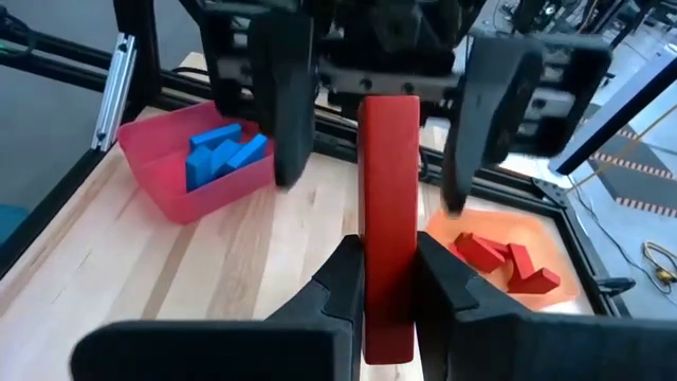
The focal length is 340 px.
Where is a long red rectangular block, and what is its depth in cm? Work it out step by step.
Pixel: (388, 112)
Edge pixels: (360, 230), (416, 230)
Size in the image = 416 - 360 = 56 px
Physical size ≈ 1.5 cm
Depth = focal length * physical size / size in the image = 340 * 1.5 / 56 = 9.1 cm
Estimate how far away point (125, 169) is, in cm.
43.0
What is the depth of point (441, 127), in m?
0.729
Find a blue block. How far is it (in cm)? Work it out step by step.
Pixel: (229, 132)
Edge pixels: (190, 146), (242, 130)
Size in the image = sqrt((242 - 190)^2 + (146 - 130)^2) = 54 px
Physical size ≈ 7.5 cm
Depth = focal length * physical size / size in the image = 340 * 7.5 / 54 = 47.2 cm
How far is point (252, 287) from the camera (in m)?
0.383
